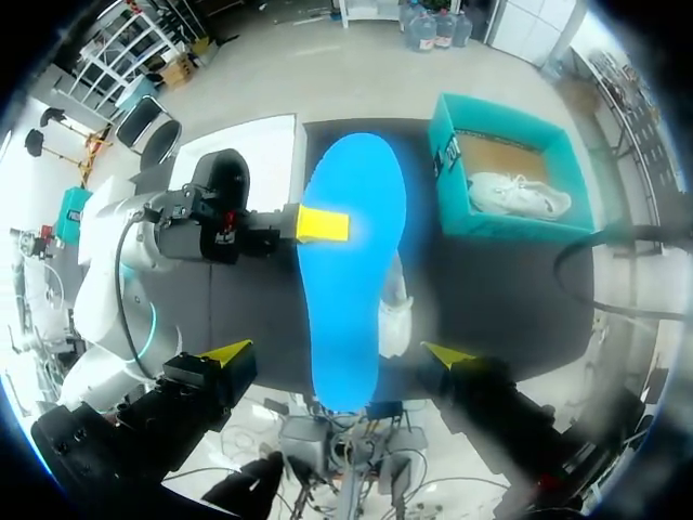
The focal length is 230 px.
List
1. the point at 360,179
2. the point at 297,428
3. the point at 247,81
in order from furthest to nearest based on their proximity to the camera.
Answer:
1. the point at 247,81
2. the point at 297,428
3. the point at 360,179

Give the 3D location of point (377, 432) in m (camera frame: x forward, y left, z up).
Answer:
(1.001, -0.209, -0.955)

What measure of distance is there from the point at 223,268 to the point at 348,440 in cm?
111.0

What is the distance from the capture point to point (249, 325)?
20.33 inches

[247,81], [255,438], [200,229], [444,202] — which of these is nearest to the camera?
[200,229]

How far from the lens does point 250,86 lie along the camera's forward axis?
1.537 metres

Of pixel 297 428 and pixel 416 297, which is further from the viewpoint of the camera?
pixel 297 428

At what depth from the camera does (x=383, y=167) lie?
187mm

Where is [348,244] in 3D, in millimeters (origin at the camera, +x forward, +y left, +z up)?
(180, -7, 13)

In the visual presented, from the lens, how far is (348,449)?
918 mm

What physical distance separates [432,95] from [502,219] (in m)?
1.607

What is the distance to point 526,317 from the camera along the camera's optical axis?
426mm

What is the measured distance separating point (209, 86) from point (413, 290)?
2.780 m

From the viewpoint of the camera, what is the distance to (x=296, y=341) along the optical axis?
498 mm

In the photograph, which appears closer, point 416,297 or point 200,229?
point 200,229

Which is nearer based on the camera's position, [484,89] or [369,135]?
[369,135]

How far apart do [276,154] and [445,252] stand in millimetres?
461

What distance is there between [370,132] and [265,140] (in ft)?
0.908

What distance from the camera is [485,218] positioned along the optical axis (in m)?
0.335

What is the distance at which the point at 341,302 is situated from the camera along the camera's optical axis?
180 millimetres

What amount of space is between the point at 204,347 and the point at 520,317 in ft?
2.777

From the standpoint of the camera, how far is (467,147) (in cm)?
47.2

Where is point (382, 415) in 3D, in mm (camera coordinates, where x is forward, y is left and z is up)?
(1027, -234, -840)
